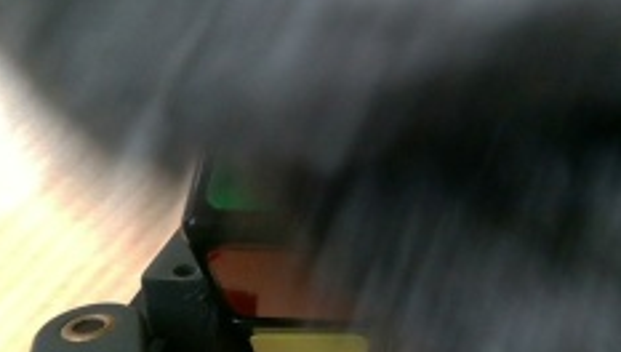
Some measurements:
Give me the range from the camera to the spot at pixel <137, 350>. ~71 mm.
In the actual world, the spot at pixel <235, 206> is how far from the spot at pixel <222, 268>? ~10 mm.
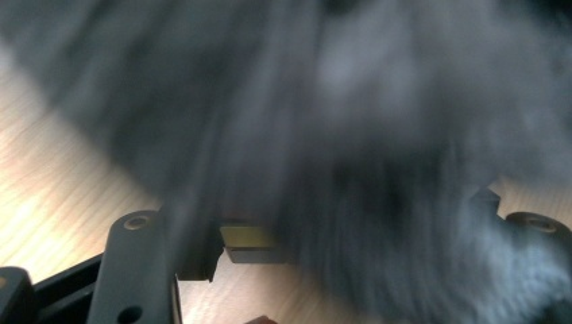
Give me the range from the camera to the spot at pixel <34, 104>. ~196 mm.
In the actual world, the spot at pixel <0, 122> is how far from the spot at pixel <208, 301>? ~186 mm.
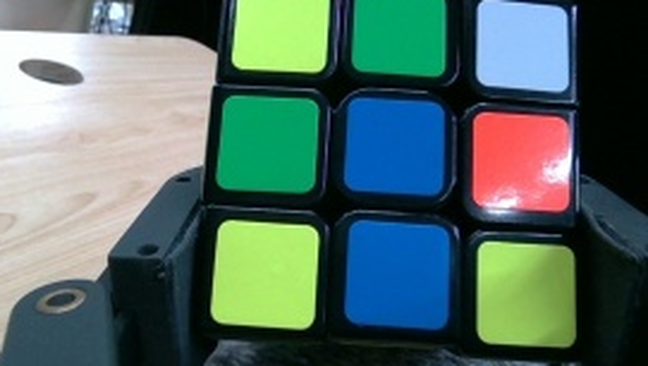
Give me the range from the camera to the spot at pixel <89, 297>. ~71 mm.
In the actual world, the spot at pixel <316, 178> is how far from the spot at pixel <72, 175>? ~277 mm.
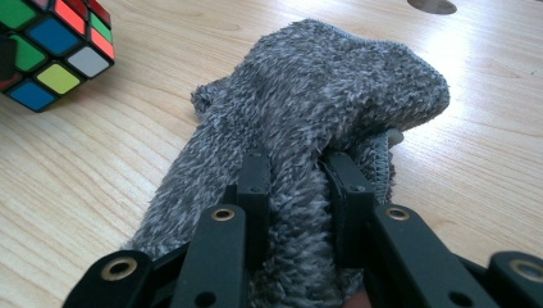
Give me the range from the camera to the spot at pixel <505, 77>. ~208 mm.
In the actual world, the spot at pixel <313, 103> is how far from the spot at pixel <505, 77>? ~206 mm.
